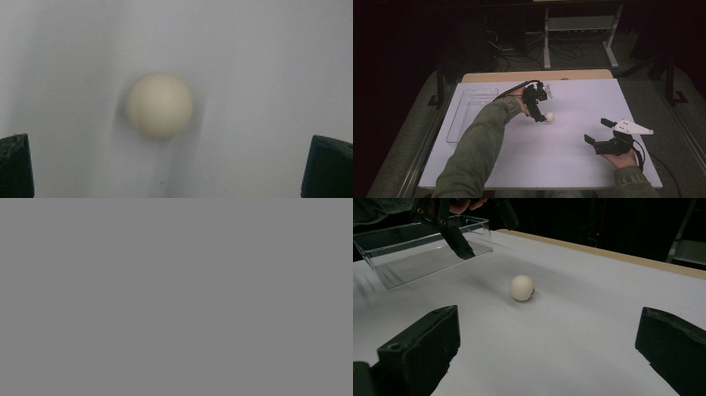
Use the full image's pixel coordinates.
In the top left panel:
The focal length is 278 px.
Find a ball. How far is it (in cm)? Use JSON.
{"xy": [159, 106], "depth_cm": 15.3}
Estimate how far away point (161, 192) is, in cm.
18.6
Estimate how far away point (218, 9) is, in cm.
19.4
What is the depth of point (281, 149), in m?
0.18
